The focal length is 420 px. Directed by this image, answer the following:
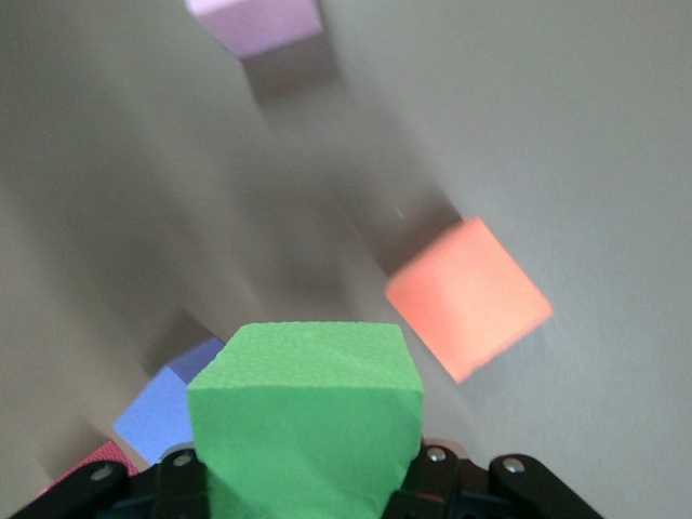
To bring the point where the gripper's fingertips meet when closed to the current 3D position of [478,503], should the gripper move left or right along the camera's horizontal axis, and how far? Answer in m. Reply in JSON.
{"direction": "right", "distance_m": 0.043}

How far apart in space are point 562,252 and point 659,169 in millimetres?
71

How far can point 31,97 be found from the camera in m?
0.305

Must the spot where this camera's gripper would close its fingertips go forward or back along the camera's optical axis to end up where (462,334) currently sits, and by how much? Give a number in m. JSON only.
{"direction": "forward", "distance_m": 0.052}

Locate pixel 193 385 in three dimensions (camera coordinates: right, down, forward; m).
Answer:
(-0.040, 0.032, 0.107)

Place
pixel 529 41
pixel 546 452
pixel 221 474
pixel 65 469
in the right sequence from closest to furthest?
1. pixel 221 474
2. pixel 529 41
3. pixel 546 452
4. pixel 65 469

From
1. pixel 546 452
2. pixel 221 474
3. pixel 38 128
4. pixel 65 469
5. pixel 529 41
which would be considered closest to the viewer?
pixel 221 474

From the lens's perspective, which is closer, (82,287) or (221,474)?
(221,474)

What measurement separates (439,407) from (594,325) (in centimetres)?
11.0

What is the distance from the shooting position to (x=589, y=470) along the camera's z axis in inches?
10.51

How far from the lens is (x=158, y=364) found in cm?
31.0

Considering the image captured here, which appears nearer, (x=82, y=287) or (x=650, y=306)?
(x=650, y=306)

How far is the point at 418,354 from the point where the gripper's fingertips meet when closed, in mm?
128

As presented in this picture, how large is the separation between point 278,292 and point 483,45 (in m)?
0.204

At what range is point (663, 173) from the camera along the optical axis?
0.797 feet

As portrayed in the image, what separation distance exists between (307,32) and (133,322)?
0.785 feet

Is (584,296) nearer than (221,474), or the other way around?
(221,474)

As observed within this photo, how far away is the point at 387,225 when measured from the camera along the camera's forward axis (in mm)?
273

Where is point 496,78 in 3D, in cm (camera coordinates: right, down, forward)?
(9.0, -11.1, 25.3)

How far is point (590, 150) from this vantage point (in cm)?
24.8

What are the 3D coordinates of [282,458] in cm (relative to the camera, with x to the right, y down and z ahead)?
(-1.7, 5.1, 10.8)

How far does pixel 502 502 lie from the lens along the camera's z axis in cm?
10.1

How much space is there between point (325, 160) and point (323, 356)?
17.5 centimetres

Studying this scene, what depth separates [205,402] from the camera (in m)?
0.106

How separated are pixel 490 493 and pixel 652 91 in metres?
0.250

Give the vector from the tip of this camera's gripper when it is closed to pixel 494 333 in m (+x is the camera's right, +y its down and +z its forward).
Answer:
(0.085, -0.023, 0.049)

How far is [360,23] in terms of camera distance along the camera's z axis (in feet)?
0.863
